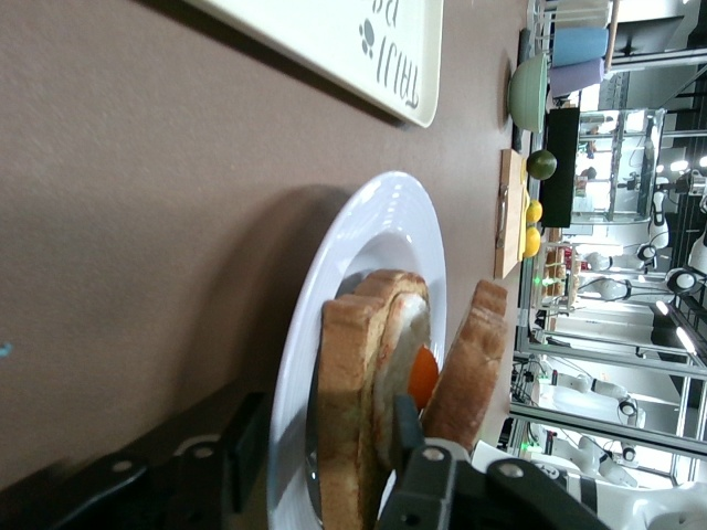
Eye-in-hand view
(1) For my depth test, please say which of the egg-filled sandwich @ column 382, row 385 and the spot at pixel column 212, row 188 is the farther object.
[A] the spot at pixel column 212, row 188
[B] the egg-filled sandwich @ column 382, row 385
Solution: B
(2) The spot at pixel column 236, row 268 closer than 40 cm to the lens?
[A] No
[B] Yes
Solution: B
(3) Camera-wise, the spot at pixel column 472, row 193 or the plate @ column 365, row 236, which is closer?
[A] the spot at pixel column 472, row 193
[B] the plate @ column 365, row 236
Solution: B
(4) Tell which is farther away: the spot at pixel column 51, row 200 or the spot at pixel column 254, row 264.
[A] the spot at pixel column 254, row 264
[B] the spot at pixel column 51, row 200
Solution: A
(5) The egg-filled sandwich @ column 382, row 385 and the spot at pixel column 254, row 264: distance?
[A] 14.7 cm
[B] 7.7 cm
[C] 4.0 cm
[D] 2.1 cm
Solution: B
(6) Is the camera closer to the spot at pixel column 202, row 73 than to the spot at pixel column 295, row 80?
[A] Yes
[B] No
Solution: A
